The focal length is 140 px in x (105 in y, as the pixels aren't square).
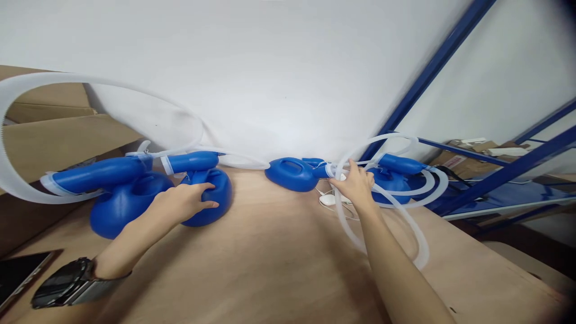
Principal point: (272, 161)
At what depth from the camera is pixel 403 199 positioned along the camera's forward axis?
0.43 m

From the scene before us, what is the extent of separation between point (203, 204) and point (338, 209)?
0.33 m

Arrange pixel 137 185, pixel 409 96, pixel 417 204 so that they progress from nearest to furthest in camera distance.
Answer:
pixel 137 185, pixel 417 204, pixel 409 96

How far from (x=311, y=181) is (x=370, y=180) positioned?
0.17 meters

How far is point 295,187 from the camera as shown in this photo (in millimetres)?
493

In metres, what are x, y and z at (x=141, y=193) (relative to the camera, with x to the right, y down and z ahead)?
(-0.301, 0.098, 0.319)

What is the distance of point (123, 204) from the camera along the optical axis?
11.18 inches

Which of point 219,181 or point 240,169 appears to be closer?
point 219,181

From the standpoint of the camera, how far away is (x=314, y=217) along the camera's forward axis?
40.0 cm

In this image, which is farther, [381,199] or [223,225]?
[381,199]

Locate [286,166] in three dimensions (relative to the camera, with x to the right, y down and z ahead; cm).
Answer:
(5.0, 2.7, 49.2)

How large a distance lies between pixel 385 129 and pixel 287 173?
1.734ft

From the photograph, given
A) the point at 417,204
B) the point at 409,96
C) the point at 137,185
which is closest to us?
the point at 137,185

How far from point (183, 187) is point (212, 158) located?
135 mm

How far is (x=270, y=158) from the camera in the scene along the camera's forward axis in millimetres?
687

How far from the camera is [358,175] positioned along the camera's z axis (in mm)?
352

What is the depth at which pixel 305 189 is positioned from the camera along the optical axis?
0.49 m

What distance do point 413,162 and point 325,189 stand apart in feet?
0.96

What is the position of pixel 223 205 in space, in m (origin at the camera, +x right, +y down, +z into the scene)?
(-0.133, 0.159, 0.376)

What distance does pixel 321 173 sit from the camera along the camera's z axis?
465mm

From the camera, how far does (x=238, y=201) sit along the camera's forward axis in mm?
428

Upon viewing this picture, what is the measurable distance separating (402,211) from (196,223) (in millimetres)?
573
